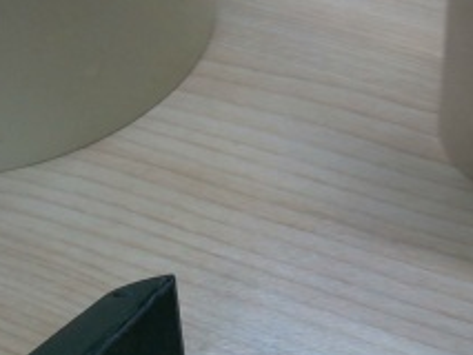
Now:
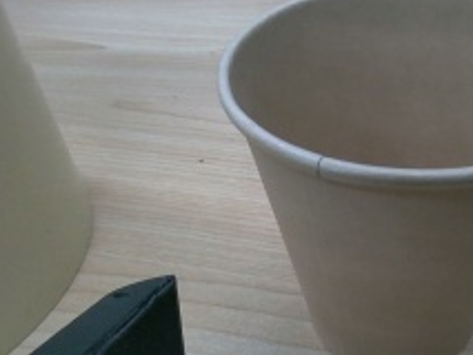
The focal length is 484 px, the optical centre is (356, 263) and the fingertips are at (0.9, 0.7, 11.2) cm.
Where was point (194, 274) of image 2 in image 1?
[318, 76]
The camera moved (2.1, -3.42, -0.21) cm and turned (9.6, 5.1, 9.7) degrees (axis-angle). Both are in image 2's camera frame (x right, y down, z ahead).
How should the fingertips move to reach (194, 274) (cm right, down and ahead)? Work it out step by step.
Match in image 1: (318, 76)
Lens distortion: small
Corrected for the turn = (318, 76) rotated by (-9.6, -5.1, -9.7) degrees = (254, 174)
Shift in y = 174 - 274 = -100 px
Pixels from centre = 174 - 263 = -89 px
Depth = (focal length * move down - pixels from centre * move ahead) / shift = (484 * (-3.42) - (-89) * (-0.21)) / (-100) = (-1655.28 - 18.69) / (-100) = -1673.97 / (-100) = 16.7 cm
Right of the camera = (x - centre x) * depth / focal length = (194 - 356) * 16.7 / 484 = -5.6 cm
Down from the camera = (y - centre y) * depth / focal length = (274 - 263) * 16.7 / 484 = 0.4 cm
From the fingertips = (right, down, depth) - fingertips = (-5.6, 0.4, 16.7) - (0.9, 0.7, 11.2) = (-6.5, -0.3, 5.5) cm
Is that point where the fingertips would close? no
